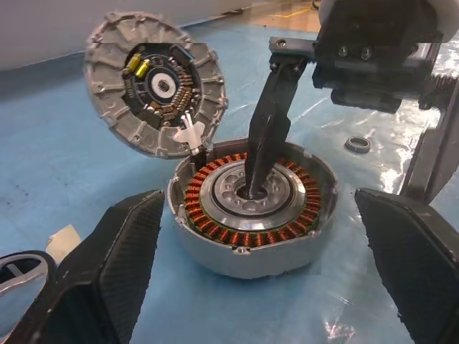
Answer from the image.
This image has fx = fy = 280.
### Is the lid at (150, 77)'s width under 7 in?
A) Yes
B) No
A) Yes

